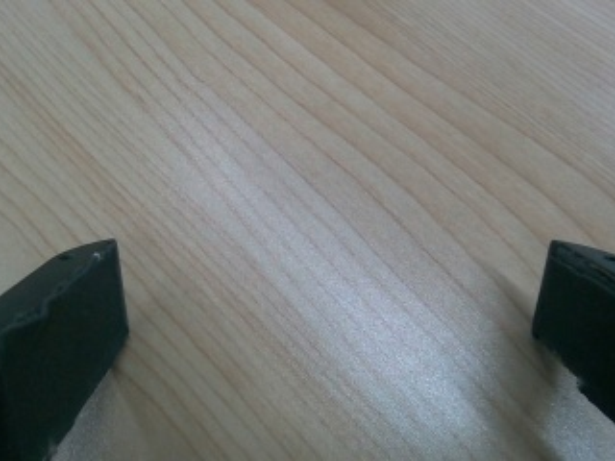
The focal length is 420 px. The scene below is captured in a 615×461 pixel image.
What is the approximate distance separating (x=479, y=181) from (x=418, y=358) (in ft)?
0.173

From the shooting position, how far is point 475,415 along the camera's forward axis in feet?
0.297

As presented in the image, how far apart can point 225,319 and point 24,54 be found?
115 millimetres

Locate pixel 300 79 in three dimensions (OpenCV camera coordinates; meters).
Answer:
(-0.002, -0.048, 0.132)

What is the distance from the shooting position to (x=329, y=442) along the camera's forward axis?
0.087 meters

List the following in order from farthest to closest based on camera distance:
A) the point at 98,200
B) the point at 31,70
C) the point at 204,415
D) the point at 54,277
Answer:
the point at 31,70
the point at 98,200
the point at 204,415
the point at 54,277

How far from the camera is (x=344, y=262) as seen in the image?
4.14 inches

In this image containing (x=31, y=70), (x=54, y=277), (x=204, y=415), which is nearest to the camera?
(x=54, y=277)

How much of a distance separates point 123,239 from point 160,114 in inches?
1.64

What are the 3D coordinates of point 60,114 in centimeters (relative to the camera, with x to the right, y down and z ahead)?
(-7.5, -3.5, 12.3)

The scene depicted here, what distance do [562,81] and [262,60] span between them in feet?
0.314

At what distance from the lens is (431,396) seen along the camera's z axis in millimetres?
92

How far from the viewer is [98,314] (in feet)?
0.245

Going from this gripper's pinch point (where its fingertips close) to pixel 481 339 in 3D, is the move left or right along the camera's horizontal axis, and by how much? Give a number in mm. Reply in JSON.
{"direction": "right", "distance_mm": 36}

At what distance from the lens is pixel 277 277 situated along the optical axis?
4.05 inches

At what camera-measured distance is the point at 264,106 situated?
0.416ft

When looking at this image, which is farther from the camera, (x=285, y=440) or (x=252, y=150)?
(x=252, y=150)

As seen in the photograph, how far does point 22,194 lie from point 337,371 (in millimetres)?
96

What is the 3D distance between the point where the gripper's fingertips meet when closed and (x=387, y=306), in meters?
0.022

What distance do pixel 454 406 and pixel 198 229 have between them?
0.240ft

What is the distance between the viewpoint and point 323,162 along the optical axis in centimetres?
11.8

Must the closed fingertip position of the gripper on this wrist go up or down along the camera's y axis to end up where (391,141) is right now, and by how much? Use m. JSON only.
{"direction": "up", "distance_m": 0.032}

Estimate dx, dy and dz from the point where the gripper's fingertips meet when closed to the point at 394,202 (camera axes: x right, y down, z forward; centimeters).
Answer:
(1.9, -1.4, 0.1)

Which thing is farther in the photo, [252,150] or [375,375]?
[252,150]

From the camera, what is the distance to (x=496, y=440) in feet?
0.291

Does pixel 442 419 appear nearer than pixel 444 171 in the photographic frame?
Yes

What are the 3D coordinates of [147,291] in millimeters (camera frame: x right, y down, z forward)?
(-39, 15, 100)
